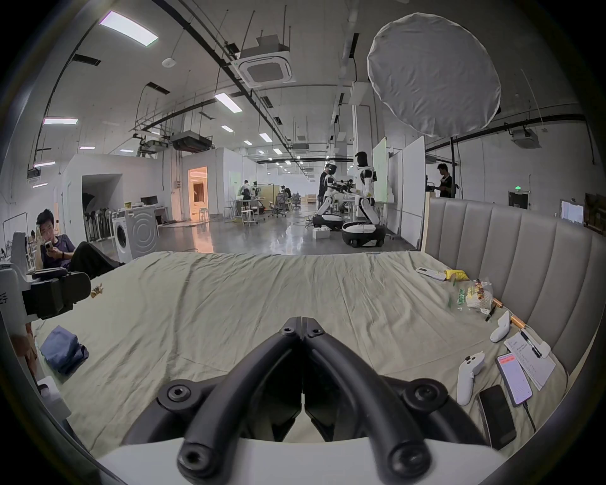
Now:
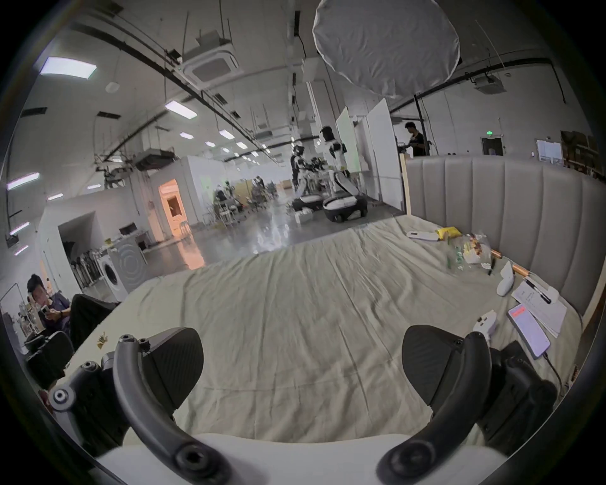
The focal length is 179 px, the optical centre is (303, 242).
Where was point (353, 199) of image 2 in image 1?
[372, 227]
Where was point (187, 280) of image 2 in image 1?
[196, 261]
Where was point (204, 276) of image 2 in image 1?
[213, 262]
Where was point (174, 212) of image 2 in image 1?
[197, 197]
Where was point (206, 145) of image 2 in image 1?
[244, 143]
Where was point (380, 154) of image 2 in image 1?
[408, 189]
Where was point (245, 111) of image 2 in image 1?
[288, 120]
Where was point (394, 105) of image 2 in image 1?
[430, 144]
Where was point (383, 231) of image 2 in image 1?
[394, 261]
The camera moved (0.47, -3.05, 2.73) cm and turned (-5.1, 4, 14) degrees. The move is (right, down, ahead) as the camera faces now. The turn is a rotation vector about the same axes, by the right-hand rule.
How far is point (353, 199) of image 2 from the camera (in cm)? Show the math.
In image 1: (372, 227)
Lens distortion: small
Corrected for the turn = (372, 227) rotated by (5.1, -4, -14) degrees = (352, 197)
Disparity in y = 197 − 199 = -2 px, too small to triangulate
Depth by eye ≈ 271.0 cm
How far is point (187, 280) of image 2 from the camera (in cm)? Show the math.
In image 1: (196, 261)
Lens distortion: too large to triangulate
Depth by eye ≈ 84.6 cm
